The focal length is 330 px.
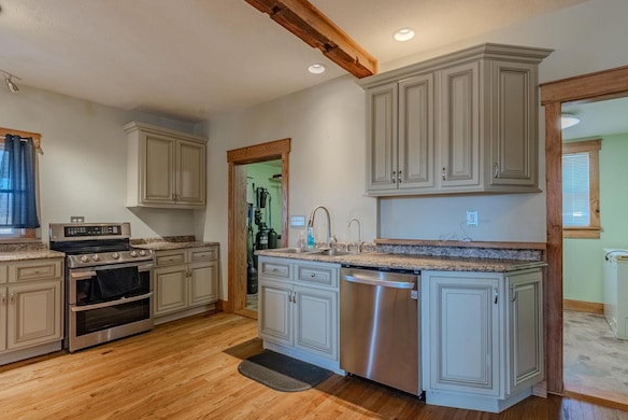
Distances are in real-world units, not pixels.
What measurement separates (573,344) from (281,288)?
9.51 feet

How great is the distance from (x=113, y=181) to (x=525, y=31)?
445cm

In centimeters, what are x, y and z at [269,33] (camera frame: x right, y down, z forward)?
(-34, -137, 259)

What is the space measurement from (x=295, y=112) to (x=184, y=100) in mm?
1385

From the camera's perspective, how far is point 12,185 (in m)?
3.27

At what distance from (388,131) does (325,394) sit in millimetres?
2075

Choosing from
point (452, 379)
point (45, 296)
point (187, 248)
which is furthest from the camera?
point (187, 248)

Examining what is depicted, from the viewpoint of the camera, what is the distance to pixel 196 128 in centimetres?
488

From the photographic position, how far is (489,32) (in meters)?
2.55

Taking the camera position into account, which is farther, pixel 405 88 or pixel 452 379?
pixel 405 88

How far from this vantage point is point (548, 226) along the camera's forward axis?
7.53 feet

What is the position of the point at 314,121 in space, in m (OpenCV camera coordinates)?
(0.01, -0.95, 3.55)

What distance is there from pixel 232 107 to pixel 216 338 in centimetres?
277

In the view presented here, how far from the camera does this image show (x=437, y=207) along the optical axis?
2.77 meters

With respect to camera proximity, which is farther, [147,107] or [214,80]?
[147,107]

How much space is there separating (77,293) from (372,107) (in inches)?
127

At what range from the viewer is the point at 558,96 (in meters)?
2.27

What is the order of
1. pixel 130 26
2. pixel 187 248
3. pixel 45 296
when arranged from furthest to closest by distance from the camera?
pixel 187 248
pixel 45 296
pixel 130 26

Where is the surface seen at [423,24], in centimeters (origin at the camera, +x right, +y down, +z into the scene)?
(82, -138, 246)

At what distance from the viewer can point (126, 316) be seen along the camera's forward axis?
11.4 feet

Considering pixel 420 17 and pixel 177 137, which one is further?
pixel 177 137

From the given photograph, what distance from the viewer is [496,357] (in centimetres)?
202

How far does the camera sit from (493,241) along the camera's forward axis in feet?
8.18
